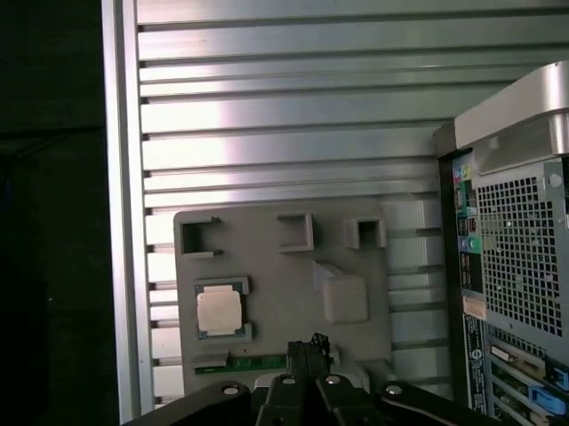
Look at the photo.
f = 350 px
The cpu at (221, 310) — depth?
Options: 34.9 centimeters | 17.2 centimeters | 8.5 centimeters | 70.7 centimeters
34.9 centimeters
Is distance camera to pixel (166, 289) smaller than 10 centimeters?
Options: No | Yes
No
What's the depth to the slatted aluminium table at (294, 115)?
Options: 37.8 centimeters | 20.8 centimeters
37.8 centimeters
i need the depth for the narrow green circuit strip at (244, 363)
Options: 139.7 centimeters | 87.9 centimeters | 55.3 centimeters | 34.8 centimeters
34.8 centimeters
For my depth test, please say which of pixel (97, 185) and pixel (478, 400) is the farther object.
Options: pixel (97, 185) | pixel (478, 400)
pixel (97, 185)
